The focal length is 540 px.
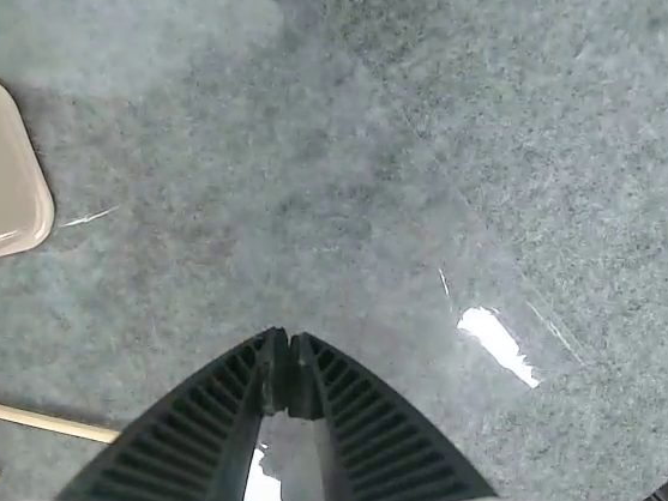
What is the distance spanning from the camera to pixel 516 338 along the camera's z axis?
9.45 inches

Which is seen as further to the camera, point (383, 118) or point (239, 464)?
point (383, 118)

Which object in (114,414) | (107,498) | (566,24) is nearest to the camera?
(107,498)

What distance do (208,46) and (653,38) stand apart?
17.5 centimetres

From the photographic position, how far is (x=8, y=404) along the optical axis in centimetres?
25.0

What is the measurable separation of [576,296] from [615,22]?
0.111 meters

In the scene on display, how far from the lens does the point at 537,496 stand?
0.256m

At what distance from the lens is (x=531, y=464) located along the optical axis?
25.3 centimetres

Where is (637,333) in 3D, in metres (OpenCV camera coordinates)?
(0.134, 0.037, 0.239)

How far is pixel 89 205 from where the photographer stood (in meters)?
0.231

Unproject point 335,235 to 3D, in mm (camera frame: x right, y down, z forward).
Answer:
(1, -6, 232)

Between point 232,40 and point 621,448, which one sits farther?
point 621,448

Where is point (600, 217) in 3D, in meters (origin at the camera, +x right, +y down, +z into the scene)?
(0.112, -0.014, 0.228)

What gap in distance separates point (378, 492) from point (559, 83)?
7.42 inches

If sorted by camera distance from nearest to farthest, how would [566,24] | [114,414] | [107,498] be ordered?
1. [107,498]
2. [566,24]
3. [114,414]

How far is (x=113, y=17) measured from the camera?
215 mm

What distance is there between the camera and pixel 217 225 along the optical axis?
0.232 metres

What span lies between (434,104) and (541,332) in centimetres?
11.0

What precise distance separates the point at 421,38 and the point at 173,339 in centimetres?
16.5

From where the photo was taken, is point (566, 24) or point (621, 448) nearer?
point (566, 24)

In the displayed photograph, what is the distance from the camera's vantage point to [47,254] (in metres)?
0.235

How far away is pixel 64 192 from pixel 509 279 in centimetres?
19.4

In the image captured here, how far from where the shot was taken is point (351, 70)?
21.8 cm
